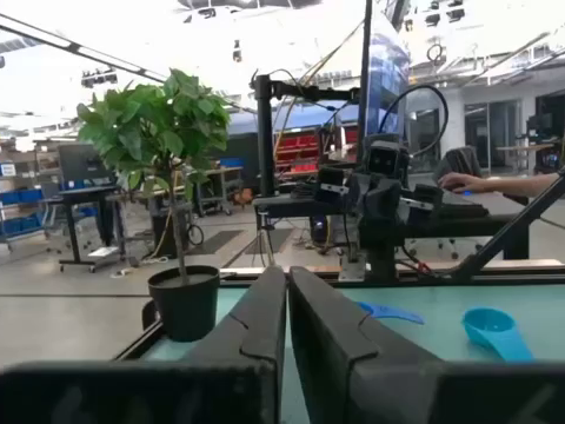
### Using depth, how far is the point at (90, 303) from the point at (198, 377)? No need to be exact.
My estimate is 396 centimetres.

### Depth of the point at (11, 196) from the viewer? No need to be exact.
541 centimetres, roughly.

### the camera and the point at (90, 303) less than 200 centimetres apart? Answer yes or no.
No.

